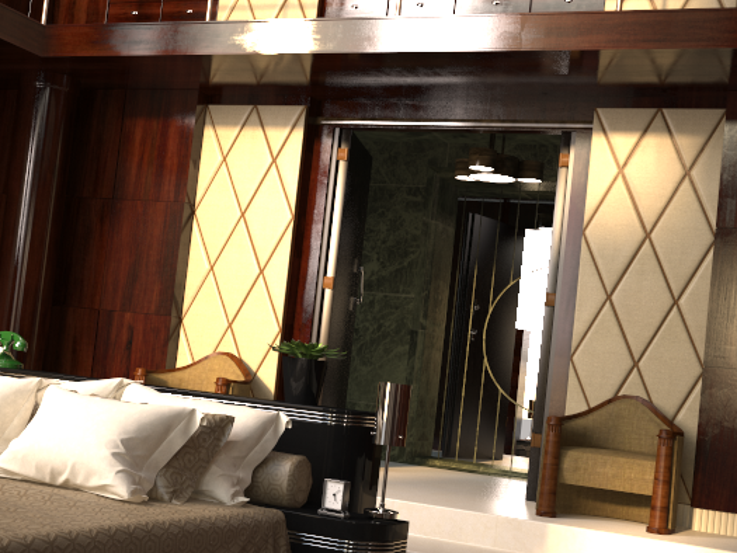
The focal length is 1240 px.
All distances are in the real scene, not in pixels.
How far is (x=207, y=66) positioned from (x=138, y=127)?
822 millimetres

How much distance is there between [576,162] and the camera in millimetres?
6028

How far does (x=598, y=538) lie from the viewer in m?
4.91

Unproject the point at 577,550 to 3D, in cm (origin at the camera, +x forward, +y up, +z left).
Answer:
(494, -108, -82)

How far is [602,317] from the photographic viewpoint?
227 inches

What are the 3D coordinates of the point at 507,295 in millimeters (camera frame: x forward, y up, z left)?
(7935, -121, -876)

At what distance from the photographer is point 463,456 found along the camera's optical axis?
791 centimetres

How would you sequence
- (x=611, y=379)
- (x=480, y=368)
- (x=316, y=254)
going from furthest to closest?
(x=480, y=368) → (x=316, y=254) → (x=611, y=379)

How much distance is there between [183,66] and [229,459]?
3.10m

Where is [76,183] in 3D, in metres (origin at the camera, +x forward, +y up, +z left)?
(6.85, 0.52, 1.62)

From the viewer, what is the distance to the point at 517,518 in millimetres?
5044

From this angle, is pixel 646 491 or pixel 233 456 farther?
pixel 646 491

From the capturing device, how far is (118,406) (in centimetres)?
332

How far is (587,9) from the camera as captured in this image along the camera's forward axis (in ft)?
19.8

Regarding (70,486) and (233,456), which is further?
(233,456)

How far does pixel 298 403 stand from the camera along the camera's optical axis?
392cm

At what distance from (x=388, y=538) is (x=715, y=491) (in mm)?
2378

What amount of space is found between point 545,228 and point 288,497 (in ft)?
15.1

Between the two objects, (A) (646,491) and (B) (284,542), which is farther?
(A) (646,491)

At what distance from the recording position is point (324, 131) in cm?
656

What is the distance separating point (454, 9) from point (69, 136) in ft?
7.07

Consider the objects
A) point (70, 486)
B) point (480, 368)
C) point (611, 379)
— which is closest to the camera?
point (70, 486)

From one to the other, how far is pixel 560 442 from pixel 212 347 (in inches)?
79.6
